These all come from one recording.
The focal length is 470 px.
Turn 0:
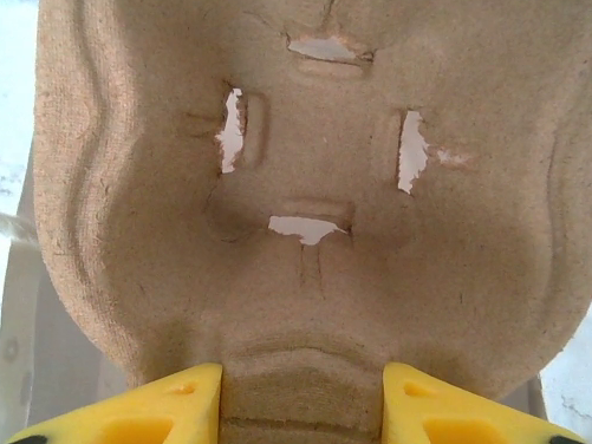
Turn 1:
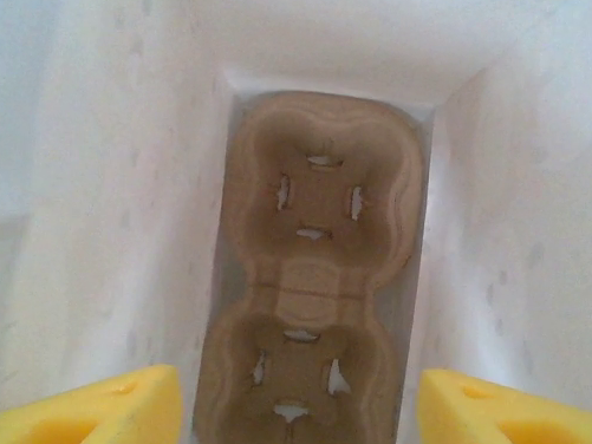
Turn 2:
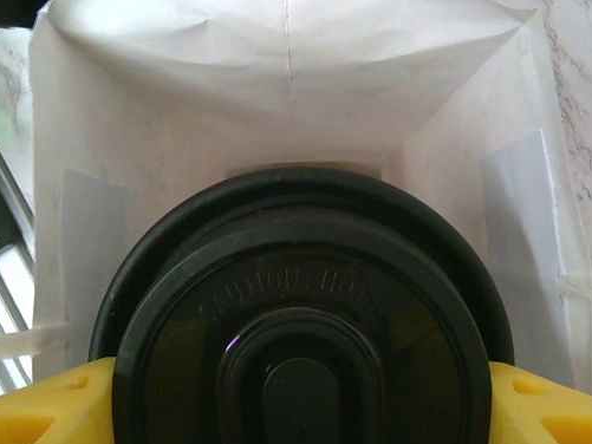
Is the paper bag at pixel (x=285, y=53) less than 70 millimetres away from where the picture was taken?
Nope.
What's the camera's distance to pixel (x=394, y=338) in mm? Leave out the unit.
79
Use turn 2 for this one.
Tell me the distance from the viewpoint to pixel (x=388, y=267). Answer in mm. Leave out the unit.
79
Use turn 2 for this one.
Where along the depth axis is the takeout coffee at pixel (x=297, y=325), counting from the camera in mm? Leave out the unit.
77
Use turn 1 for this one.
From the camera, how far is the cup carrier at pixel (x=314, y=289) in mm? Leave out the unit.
255
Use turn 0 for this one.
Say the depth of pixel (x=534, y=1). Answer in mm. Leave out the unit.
81
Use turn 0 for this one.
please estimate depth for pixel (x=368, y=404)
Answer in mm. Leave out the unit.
83
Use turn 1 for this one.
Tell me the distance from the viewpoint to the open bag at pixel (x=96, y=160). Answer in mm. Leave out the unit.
104
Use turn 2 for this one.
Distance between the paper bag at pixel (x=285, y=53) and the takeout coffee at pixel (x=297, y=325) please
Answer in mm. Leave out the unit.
70
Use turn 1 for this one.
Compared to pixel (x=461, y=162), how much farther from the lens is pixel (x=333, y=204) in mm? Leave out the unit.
87
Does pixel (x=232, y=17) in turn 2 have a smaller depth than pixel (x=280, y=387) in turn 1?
Yep.
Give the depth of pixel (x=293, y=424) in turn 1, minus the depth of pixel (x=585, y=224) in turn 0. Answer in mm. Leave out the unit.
193
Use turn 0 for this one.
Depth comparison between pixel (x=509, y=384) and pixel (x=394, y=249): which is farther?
pixel (x=394, y=249)
